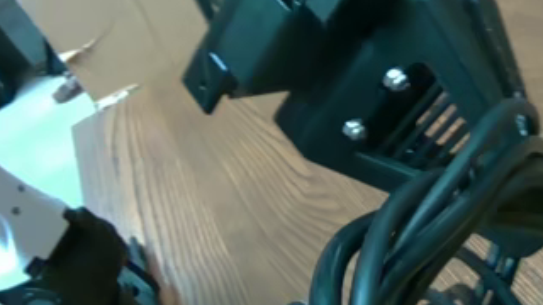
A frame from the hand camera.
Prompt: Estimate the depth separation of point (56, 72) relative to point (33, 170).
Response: Approximately 812 millimetres

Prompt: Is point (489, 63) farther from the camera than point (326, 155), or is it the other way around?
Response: Point (326, 155)

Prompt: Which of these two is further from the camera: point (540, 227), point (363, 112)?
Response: Point (363, 112)

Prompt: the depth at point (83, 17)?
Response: Approximately 934 millimetres

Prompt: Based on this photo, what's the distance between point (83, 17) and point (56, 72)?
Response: Approximately 2880 millimetres

